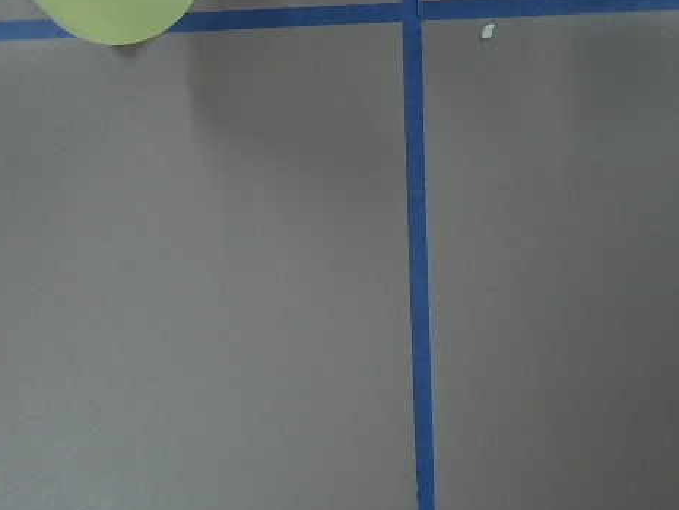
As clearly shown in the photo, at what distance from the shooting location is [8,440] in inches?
14.66

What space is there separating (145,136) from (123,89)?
27mm

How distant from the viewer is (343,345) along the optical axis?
366mm

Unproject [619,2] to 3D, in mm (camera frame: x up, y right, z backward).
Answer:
(130, 144, -352)

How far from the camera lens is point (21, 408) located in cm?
37.1

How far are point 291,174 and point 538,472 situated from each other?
210mm

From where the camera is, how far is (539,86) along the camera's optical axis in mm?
355

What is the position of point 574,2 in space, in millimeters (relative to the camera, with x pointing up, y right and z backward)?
(130, 121, -352)

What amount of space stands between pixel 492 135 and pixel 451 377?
0.430 feet

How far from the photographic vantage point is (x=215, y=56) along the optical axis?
14.02 inches

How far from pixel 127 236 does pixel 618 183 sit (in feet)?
0.857

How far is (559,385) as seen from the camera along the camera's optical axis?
1.202 feet

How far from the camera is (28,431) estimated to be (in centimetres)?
37.2

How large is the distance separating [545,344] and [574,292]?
1.23 inches

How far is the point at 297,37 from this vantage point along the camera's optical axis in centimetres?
35.5

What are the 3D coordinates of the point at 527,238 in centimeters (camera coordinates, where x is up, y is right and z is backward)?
(0.8, 10.0, -36.1)

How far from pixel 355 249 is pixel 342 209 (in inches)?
0.87

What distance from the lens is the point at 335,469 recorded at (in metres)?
0.371
